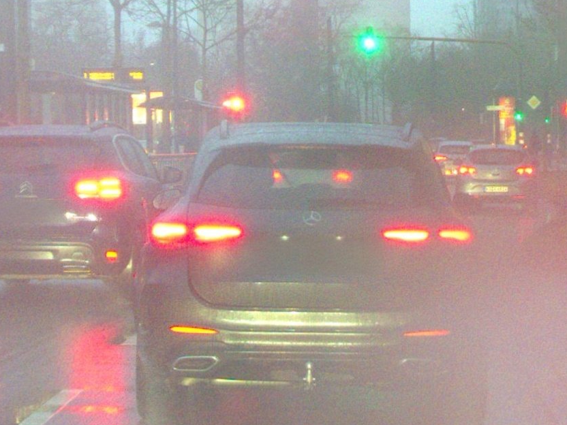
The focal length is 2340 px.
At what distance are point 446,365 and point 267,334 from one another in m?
0.88

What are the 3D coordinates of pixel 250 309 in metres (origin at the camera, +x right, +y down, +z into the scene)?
(-0.16, 0.47, 11.38)

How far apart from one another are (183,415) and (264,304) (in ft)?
2.16

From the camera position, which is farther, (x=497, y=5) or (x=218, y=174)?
(x=497, y=5)

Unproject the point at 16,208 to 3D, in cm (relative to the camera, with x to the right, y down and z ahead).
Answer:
(-234, -4, 2051)

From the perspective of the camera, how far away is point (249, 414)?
11.3 m

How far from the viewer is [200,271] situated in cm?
1146

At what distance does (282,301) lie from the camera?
11.3 m

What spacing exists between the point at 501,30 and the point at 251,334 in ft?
57.6

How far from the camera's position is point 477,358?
1131 cm

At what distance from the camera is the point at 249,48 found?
11319 mm

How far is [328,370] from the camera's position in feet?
37.1

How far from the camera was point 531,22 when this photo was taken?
2843 centimetres

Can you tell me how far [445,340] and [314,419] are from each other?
74cm

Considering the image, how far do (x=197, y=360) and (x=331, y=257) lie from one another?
0.82 m

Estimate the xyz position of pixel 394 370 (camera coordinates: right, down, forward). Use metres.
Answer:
(0.54, 0.76, 11.31)

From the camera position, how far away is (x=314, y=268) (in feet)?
37.3

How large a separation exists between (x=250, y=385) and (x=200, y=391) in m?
0.24

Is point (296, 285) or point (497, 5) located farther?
point (497, 5)

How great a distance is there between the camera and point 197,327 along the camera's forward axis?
37.2 feet
